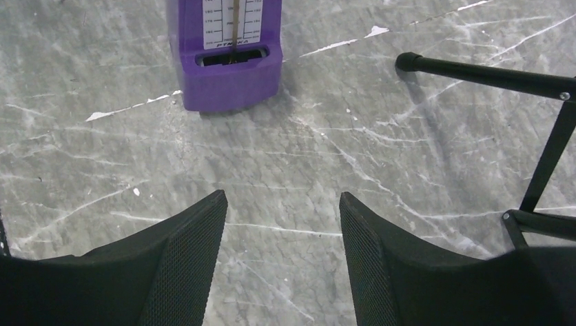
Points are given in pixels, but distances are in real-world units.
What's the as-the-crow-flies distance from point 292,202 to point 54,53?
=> 28.9 cm
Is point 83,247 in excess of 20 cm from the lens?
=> Yes
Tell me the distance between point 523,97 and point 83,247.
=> 47.2 cm
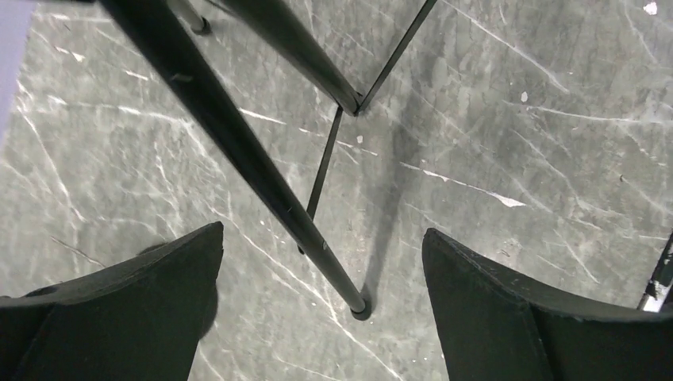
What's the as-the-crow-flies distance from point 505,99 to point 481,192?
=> 8.1 cm
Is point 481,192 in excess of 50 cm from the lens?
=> No
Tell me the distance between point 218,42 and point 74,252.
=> 30.6 cm
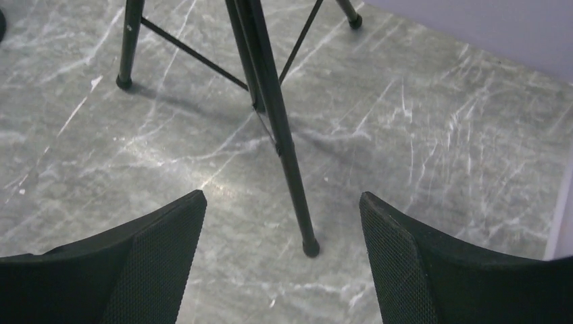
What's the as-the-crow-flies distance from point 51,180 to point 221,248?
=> 22.9 cm
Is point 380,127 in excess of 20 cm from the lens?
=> Yes
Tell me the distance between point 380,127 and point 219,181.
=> 21.6 cm
